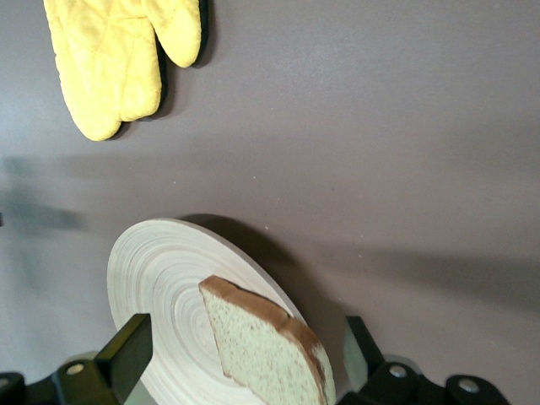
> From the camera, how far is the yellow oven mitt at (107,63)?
30.6cm.
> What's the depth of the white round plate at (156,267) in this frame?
37.5cm.
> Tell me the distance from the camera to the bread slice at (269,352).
27.6cm.
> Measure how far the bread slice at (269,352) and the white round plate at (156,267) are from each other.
17.2cm.
